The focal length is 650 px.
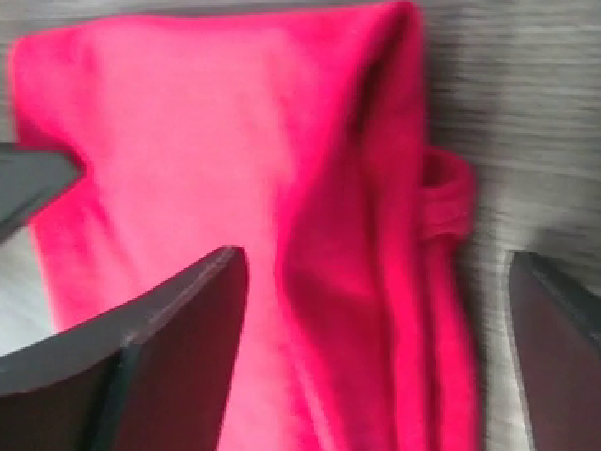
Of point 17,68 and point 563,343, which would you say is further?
point 17,68

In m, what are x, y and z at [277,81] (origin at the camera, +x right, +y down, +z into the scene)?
(-0.005, -0.035, 0.157)

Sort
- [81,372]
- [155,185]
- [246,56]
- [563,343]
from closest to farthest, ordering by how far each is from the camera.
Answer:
[81,372], [563,343], [246,56], [155,185]

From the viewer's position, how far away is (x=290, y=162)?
161mm

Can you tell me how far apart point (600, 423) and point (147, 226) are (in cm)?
18.0

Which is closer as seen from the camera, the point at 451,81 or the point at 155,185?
the point at 451,81

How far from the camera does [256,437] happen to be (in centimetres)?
21.4

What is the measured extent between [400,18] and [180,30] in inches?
3.21

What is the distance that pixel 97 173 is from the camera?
9.92 inches

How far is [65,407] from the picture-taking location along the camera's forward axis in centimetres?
7.2

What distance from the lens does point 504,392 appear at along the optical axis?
0.531 feet

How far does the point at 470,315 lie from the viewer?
0.16m

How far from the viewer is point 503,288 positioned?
0.15 metres

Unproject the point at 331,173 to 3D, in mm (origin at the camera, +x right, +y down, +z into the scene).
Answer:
(7, -12, 147)

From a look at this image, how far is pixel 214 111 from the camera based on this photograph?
0.18 m

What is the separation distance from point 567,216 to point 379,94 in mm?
49

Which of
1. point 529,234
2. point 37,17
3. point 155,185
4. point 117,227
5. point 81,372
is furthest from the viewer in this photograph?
point 37,17

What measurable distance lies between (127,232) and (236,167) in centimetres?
8.1

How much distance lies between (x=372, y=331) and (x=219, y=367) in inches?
1.90

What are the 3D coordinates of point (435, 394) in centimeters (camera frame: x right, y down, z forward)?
(3.5, 4.3, 16.5)

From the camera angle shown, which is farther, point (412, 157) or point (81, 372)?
point (412, 157)

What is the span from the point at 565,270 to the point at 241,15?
12.0 cm

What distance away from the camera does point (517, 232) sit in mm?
144
